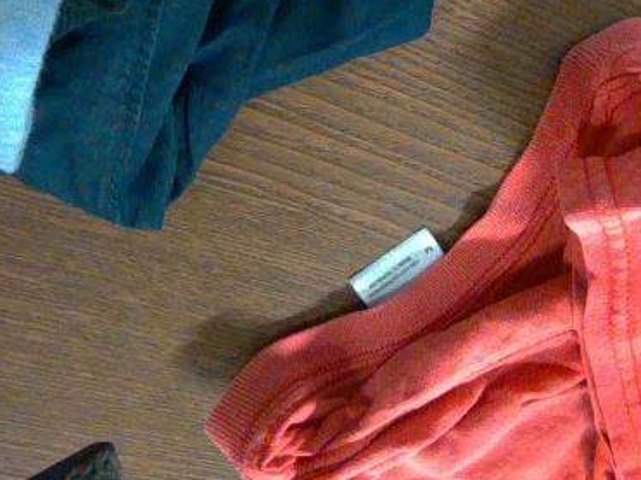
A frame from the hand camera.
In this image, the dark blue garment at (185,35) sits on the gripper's left.
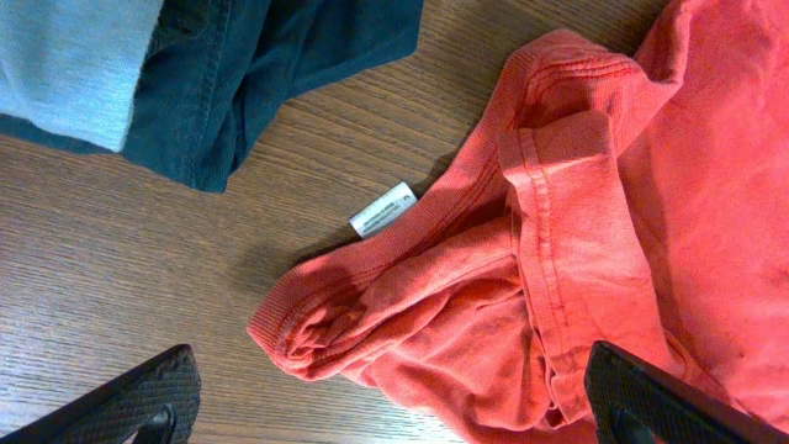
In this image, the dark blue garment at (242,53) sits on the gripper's left.
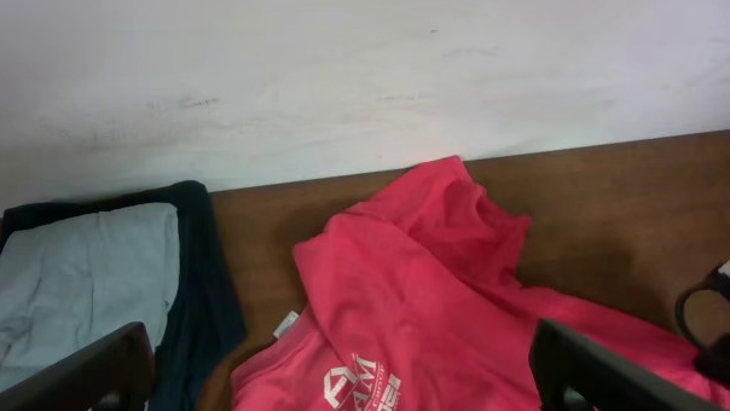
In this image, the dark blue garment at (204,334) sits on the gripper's left.
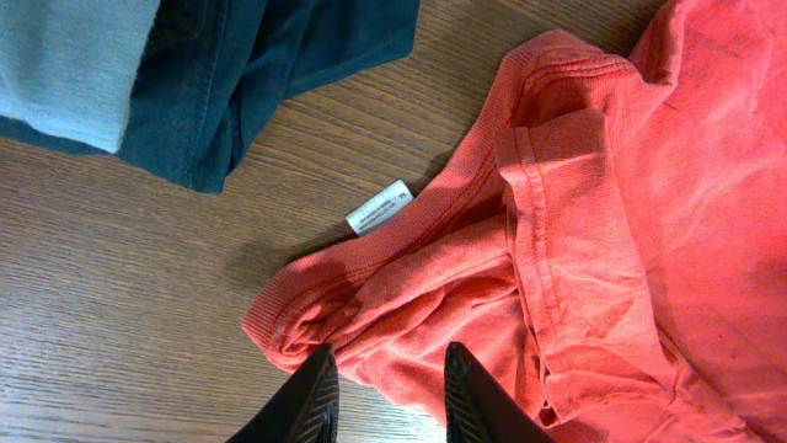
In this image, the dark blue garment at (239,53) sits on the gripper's left.
